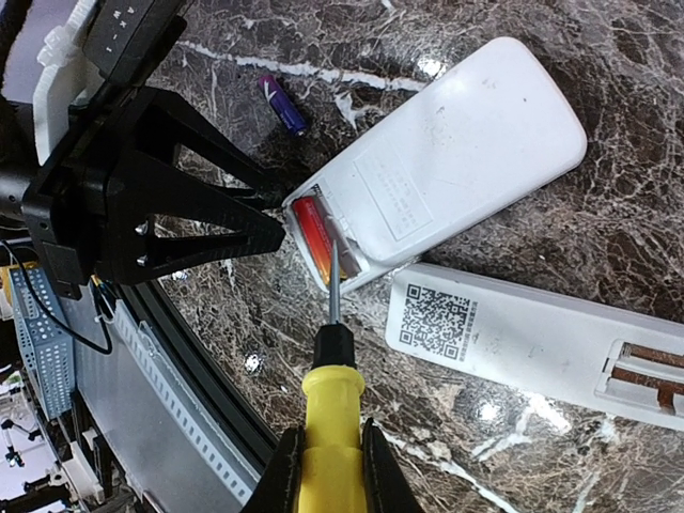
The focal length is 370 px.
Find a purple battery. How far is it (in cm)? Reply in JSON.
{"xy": [274, 93], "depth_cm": 17.6}
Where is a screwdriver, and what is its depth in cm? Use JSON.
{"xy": [333, 385], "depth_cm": 9.8}
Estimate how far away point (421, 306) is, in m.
0.137
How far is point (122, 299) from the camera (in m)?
0.349
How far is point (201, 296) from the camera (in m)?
0.256
